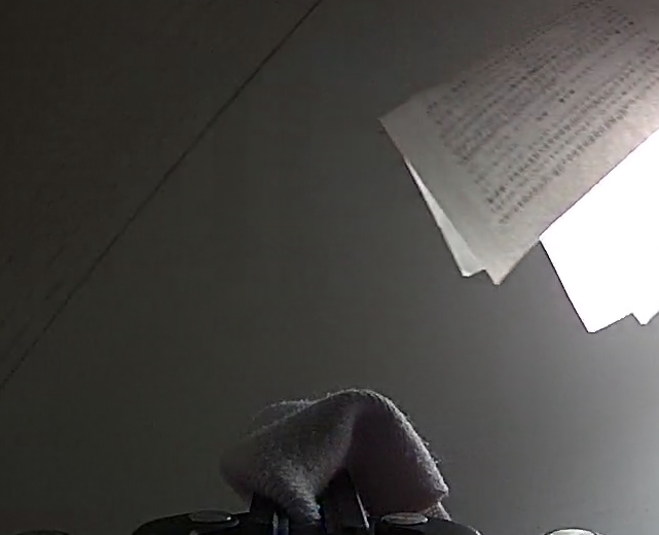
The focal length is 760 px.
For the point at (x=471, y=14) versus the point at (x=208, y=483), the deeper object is the point at (x=208, y=483).
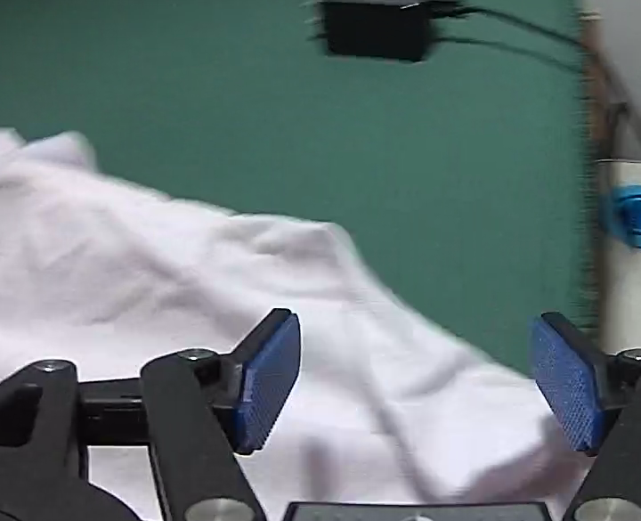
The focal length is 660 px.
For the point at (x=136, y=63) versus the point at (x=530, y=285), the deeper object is the point at (x=136, y=63).
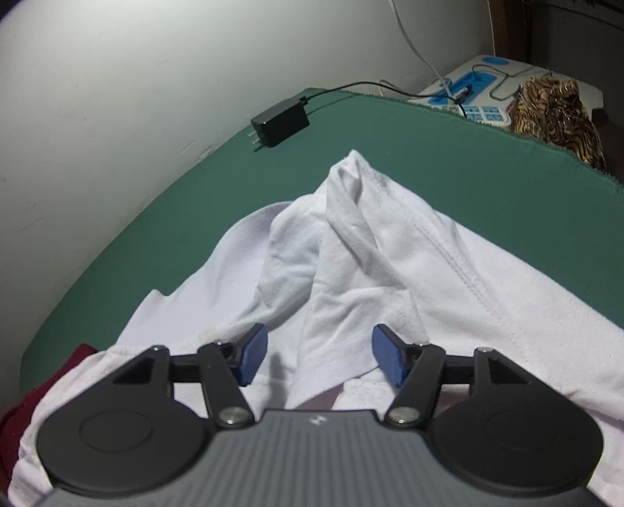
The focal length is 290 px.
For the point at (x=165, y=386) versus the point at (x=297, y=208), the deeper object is the point at (x=297, y=208).
